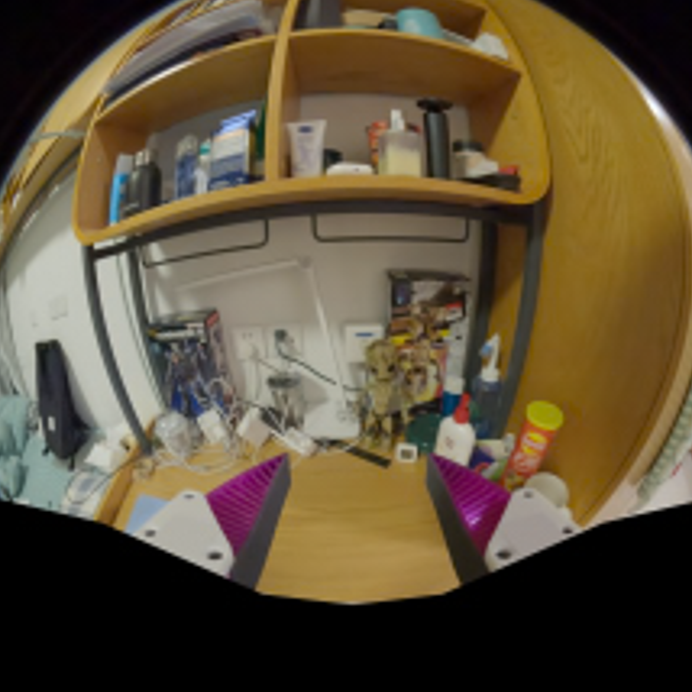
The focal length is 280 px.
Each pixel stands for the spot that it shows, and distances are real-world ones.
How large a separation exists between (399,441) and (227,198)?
600 millimetres

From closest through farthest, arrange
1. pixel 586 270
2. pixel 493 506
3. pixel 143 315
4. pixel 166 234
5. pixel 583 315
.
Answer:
pixel 493 506 < pixel 586 270 < pixel 583 315 < pixel 166 234 < pixel 143 315

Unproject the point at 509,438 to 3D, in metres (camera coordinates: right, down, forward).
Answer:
(0.374, 0.212, 0.548)

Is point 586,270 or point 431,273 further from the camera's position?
point 431,273

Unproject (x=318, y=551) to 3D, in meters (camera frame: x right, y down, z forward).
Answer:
(-0.050, 0.351, 0.388)

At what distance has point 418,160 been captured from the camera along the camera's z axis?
31.2 cm

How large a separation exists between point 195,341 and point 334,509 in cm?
48.1

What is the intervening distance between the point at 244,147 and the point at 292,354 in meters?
0.502

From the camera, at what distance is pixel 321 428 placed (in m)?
0.670

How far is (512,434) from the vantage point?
1.793 ft

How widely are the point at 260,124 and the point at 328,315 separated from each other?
45.8cm

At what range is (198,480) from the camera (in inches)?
20.72

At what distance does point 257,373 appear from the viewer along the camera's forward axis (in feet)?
2.391

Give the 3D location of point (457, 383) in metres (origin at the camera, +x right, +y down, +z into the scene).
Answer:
(0.263, 0.087, 0.629)

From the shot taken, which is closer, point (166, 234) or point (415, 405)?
point (166, 234)

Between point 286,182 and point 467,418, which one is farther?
point 467,418

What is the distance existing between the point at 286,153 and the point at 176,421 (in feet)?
2.022

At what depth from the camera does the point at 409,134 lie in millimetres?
296

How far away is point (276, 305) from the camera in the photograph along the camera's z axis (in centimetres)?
66.4

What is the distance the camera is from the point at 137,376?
0.704 metres

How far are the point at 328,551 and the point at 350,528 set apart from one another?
0.063 metres

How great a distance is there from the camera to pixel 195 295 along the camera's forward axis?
64.3cm

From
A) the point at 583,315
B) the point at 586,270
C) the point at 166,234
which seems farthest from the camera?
the point at 166,234
